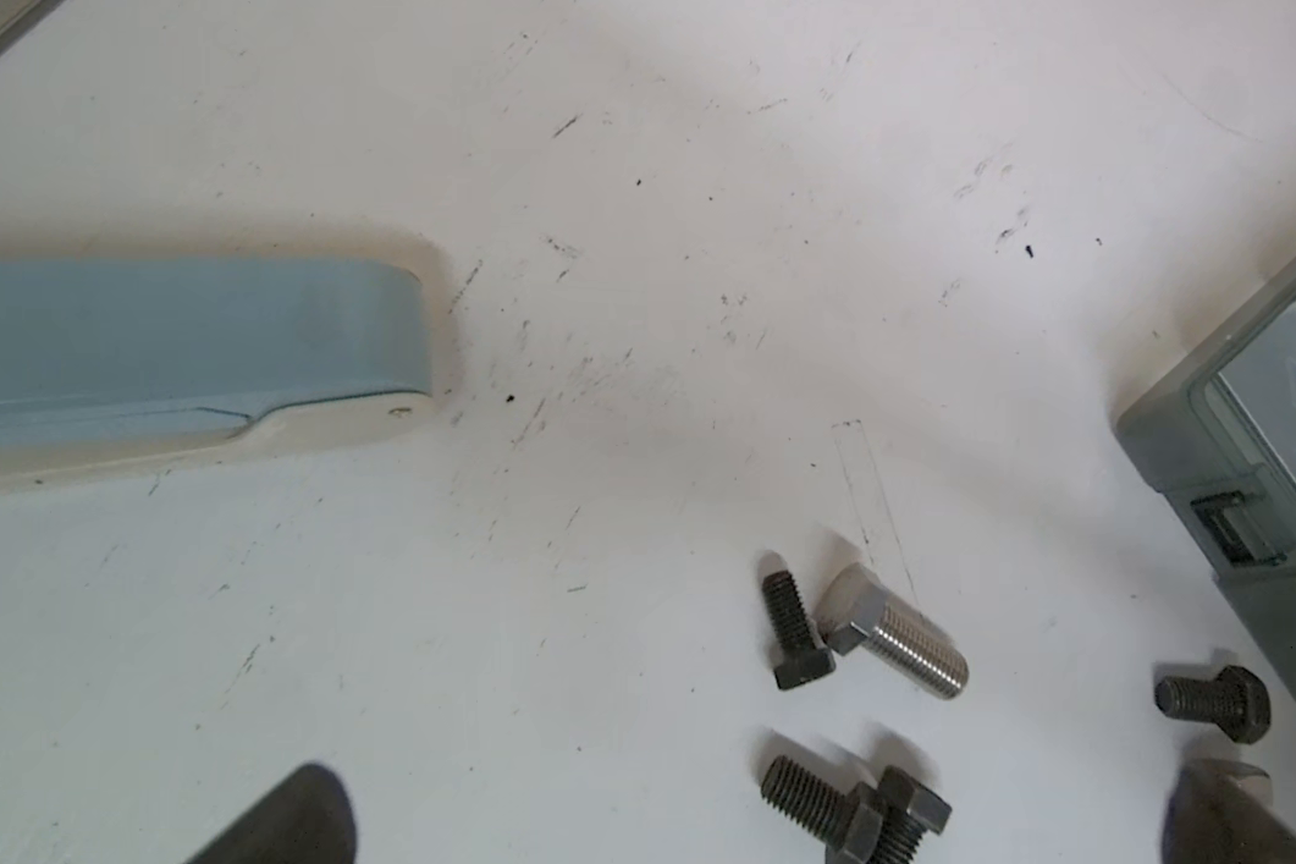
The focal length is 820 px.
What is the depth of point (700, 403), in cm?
28.0
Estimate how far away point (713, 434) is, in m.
0.278
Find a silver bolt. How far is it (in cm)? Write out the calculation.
Location: (866, 616)
Endpoints: (827, 590), (956, 694)
Size in pixels = sqrt((956 - 827)^2 + (694 - 590)^2) = 166 px
Actual size: about 5.4 cm
Depth = focal length * actual size / size in pixels = 820 * 5.4 / 166 = 26.7 cm
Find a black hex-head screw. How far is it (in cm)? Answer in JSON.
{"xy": [915, 810], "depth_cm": 24.1}
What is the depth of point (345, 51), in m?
0.280
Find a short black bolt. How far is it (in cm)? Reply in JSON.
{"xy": [1224, 703], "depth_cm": 28.9}
